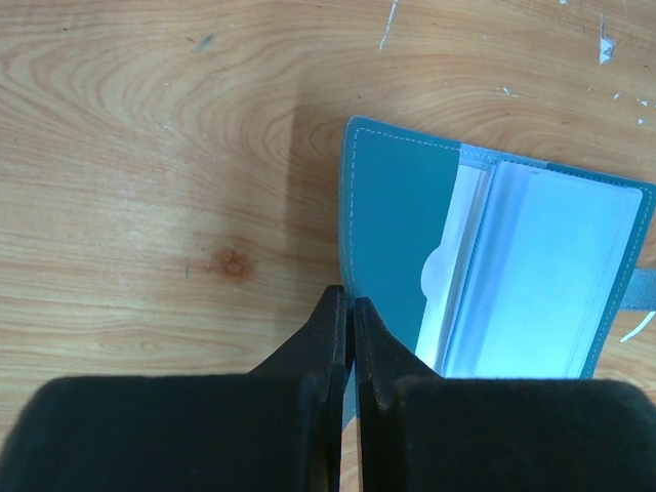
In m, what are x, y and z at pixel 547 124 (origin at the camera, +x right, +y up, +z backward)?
(0.091, 0.050, -0.177)

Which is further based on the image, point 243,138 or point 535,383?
point 243,138

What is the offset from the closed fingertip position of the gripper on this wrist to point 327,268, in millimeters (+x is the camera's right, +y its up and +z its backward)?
(-9, 11, -25)

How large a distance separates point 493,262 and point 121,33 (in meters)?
0.156

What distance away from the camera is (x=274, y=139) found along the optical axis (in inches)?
6.19

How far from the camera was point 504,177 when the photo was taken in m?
0.170

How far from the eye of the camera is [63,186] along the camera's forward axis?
148mm

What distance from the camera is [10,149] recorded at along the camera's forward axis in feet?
0.467

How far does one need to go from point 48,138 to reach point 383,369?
0.128 m

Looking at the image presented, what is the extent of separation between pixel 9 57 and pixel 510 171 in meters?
0.172

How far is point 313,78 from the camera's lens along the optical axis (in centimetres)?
15.4

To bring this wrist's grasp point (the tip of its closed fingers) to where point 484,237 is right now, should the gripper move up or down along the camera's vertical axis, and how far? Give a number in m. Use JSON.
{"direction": "up", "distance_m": 0.024}

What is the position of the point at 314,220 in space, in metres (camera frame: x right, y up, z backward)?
(-0.005, 0.009, -0.168)

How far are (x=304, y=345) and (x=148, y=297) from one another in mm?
88

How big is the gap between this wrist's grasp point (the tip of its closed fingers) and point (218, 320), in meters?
0.055

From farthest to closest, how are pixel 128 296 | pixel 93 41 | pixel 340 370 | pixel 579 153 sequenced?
pixel 579 153 → pixel 128 296 → pixel 93 41 → pixel 340 370

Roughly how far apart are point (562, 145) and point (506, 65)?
43 millimetres

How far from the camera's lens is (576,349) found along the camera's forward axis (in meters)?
0.200

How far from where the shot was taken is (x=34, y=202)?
0.147 metres

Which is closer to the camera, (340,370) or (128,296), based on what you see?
(340,370)

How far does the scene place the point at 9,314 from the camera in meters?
0.155

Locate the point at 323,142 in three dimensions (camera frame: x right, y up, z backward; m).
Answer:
(-0.001, 0.037, -0.161)

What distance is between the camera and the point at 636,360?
0.734ft

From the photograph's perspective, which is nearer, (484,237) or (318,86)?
(318,86)

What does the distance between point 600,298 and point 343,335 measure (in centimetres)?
14.9

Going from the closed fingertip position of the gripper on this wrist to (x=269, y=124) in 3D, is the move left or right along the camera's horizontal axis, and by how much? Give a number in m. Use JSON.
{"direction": "left", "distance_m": 0.029}

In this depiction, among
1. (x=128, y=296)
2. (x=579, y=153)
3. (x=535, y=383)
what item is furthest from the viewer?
(x=579, y=153)
